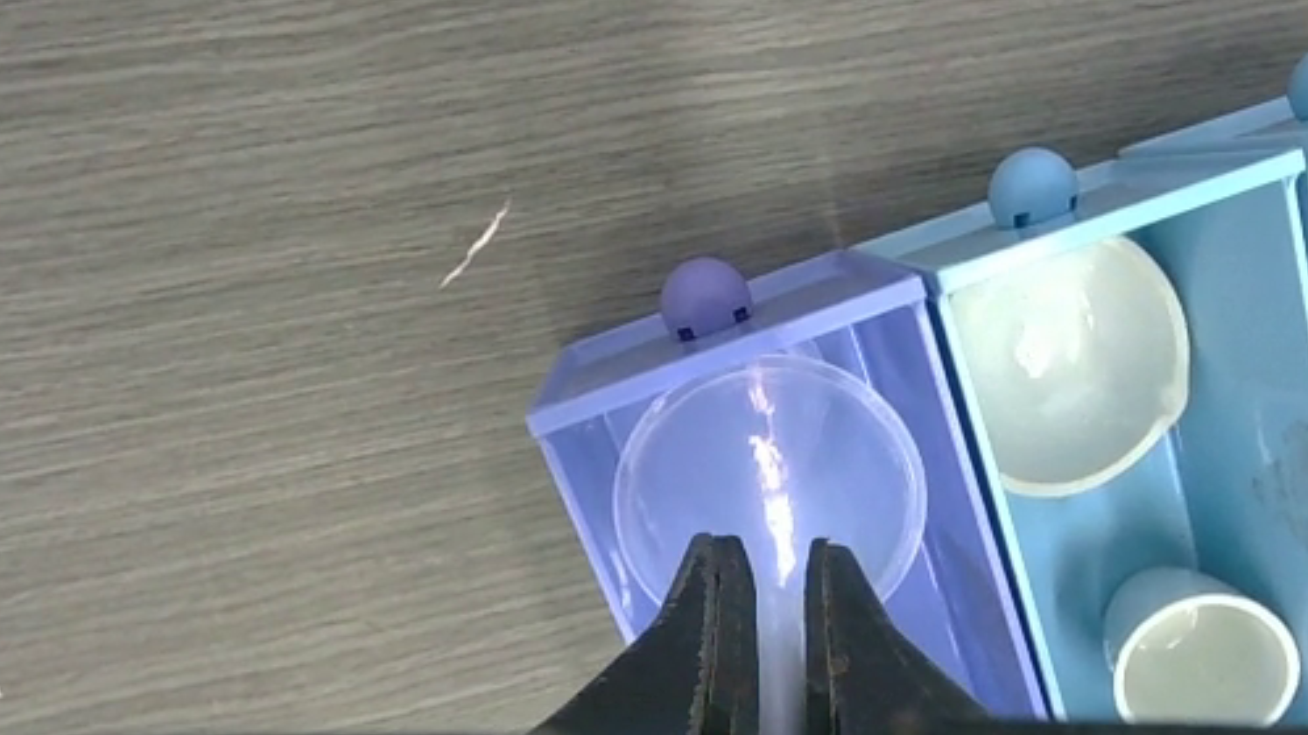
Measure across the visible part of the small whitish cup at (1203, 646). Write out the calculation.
Actual size: about 4.5 cm
Edge pixels: (1103, 642), (1294, 651)
Apparent size = sqrt((1294 - 1103)^2 + (651 - 642)^2) = 191 px
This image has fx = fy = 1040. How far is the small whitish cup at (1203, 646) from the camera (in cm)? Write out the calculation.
Depth = focal length * actual size / apparent size = 1040 * 4.5 / 191 = 24.5 cm
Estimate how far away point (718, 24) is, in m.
0.239
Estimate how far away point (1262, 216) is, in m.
0.208
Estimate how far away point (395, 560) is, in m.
0.255
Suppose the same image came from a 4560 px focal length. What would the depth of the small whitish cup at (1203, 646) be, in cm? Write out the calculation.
Depth = focal length * actual size / apparent size = 4560 * 4.5 / 191 = 107.4 cm
